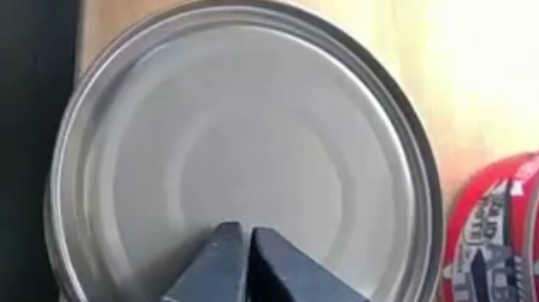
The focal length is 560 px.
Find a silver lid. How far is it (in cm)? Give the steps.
Position in the image: (242, 121)
Edges: (51, 177), (430, 153)
Size in pixels = sqrt((430 - 51)^2 + (177 - 153)^2) = 380 px
Actual size: about 7.9 cm
Distance = focal length * actual size / size in pixels = 560 * 7.9 / 380 = 11.6 cm
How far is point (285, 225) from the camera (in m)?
0.112
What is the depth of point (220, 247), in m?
0.094
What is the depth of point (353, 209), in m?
0.116
